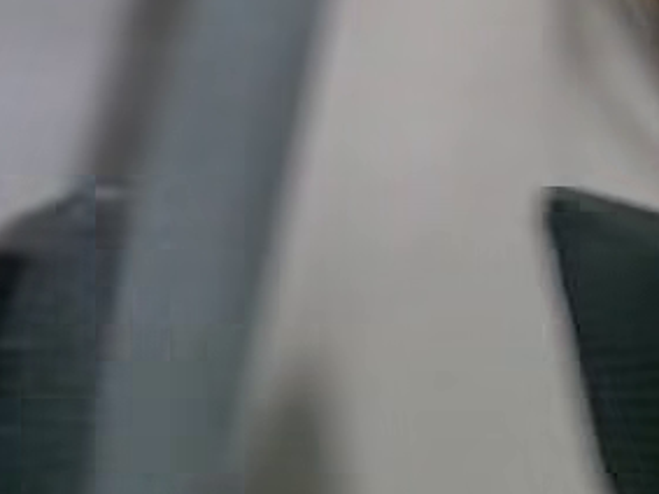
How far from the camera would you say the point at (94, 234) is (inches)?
The camera is 3.7 inches from the point at (94, 234).
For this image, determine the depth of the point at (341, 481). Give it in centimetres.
The point at (341, 481) sits about 12.1 centimetres away.
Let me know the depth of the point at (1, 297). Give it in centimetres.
Roughly 7.4 centimetres from the viewpoint.
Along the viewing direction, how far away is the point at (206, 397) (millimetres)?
About 112 millimetres from the camera.
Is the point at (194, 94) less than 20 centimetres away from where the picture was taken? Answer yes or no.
yes
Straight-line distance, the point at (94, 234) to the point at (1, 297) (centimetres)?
Looks like 2.2 centimetres.
